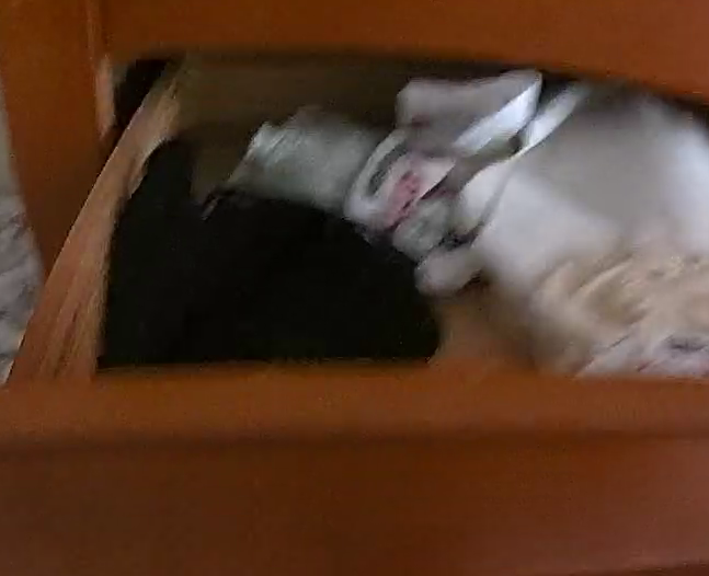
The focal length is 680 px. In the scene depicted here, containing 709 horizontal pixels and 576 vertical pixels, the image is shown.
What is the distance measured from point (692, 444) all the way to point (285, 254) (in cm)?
18.6

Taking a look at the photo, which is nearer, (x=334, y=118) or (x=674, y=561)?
(x=674, y=561)

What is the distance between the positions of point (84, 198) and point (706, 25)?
28.8cm

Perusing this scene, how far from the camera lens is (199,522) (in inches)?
5.39

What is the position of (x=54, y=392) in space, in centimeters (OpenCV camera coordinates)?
(-6.2, 1.7, 12.7)

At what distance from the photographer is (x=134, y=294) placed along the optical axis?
23.6 centimetres

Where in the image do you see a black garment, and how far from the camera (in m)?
[264, 286], 0.269 m

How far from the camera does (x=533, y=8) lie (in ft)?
0.855

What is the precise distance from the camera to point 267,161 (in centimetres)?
30.0

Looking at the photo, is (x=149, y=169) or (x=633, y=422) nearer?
(x=633, y=422)

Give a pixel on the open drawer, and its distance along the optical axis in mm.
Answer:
[374, 494], 134 mm

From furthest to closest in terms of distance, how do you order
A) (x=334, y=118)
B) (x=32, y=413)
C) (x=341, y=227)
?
(x=334, y=118)
(x=341, y=227)
(x=32, y=413)

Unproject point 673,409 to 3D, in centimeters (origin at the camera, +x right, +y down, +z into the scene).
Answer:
(6.7, 2.4, 12.9)

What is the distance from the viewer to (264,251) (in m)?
0.277

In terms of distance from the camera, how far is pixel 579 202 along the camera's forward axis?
290 mm

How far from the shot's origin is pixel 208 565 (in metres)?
0.149

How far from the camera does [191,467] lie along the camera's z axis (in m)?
0.125

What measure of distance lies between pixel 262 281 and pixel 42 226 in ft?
0.416

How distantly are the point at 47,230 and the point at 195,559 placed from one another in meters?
0.219
